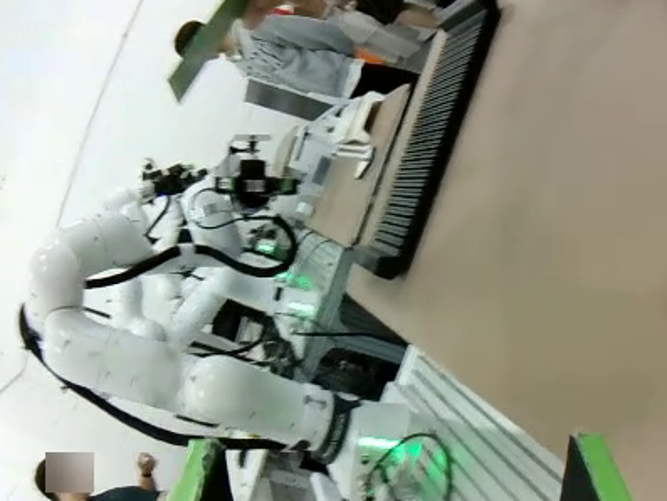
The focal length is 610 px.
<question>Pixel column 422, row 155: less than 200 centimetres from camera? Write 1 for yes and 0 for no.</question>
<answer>1</answer>
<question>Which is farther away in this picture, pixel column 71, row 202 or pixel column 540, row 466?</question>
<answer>Pixel column 71, row 202</answer>
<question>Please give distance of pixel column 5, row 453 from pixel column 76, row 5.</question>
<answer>356 centimetres</answer>
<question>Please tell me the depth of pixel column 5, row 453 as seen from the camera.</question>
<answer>369 centimetres</answer>
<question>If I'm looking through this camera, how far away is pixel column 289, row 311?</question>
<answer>216 centimetres</answer>
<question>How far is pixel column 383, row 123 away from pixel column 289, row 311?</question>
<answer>75 centimetres</answer>
